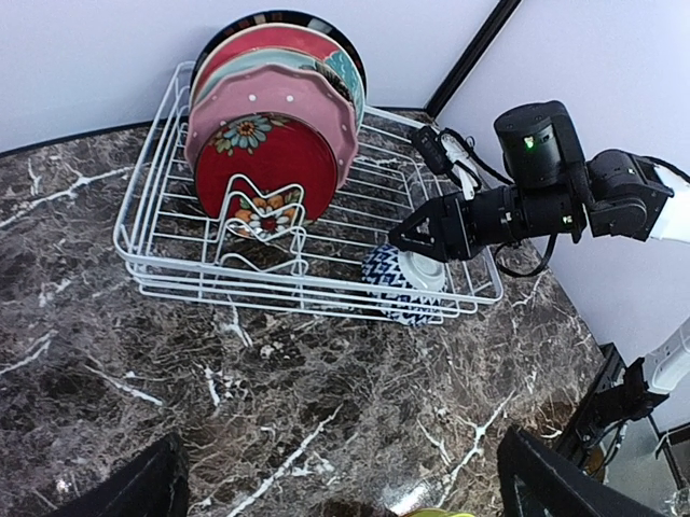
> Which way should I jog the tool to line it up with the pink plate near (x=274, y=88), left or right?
left
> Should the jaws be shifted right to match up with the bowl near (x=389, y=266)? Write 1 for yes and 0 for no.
1
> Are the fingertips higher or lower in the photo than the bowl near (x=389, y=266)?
lower
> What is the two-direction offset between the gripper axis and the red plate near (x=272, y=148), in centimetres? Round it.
left: 7; up: 4
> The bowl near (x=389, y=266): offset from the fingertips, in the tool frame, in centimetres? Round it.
right: 6; down: 9; forward: 31
